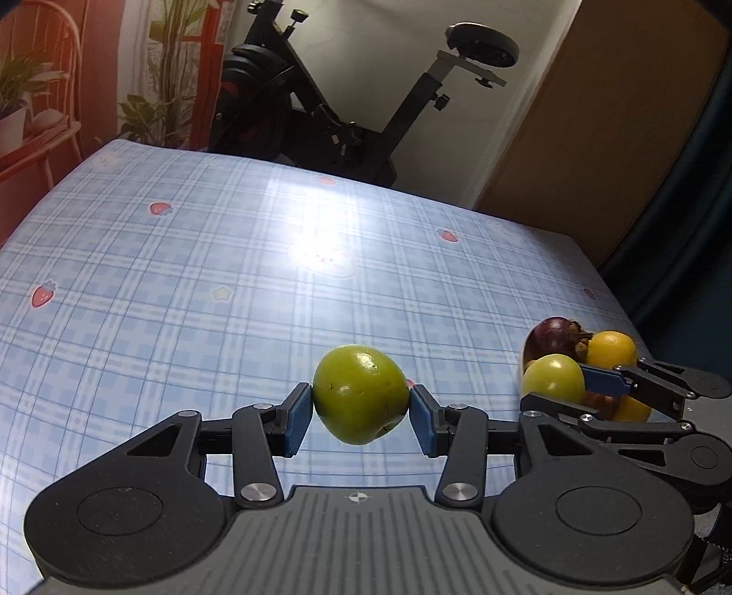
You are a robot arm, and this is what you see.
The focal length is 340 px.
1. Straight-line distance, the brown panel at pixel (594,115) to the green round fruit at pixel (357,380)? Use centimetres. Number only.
67.3
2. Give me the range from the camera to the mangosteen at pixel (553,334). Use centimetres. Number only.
28.8
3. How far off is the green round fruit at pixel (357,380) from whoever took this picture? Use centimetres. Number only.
13.7
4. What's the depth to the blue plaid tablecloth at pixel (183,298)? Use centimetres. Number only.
25.6
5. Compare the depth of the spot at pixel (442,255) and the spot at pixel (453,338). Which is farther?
spot at pixel (442,255)
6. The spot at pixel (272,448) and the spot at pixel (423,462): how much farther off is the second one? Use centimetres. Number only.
12.6
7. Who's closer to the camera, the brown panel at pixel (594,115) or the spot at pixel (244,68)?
brown panel at pixel (594,115)
